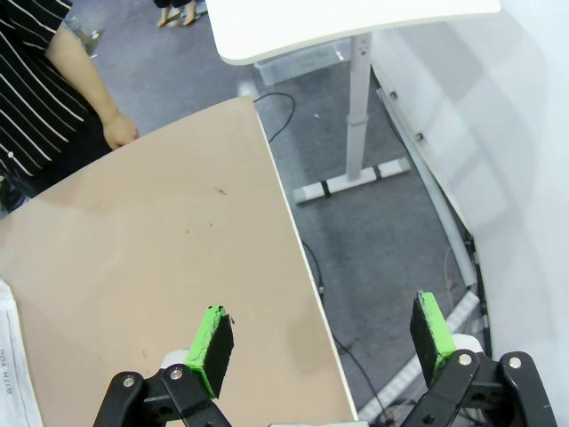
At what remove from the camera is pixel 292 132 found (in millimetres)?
1396

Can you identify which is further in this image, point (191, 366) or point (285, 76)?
point (285, 76)

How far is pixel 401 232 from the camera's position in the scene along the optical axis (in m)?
1.156

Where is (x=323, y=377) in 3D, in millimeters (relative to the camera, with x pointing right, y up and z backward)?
(41, -170, -315)

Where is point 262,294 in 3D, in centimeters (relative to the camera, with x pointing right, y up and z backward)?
(-2.6, -8.6, -36.3)

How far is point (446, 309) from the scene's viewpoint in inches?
41.17

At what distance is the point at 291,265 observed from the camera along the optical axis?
1.221ft

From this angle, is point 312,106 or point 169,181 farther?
point 312,106

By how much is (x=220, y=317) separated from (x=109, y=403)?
0.059 meters

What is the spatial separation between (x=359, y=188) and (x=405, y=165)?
0.713 ft

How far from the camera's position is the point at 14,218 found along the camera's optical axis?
0.414 m

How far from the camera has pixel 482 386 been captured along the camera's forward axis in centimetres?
7.6

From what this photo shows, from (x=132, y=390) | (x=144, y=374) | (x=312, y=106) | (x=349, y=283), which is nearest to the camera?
(x=132, y=390)

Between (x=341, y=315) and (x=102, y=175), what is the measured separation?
0.903 m

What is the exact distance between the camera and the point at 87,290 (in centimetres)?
36.9

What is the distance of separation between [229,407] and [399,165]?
1.124 meters

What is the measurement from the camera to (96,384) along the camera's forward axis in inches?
12.78
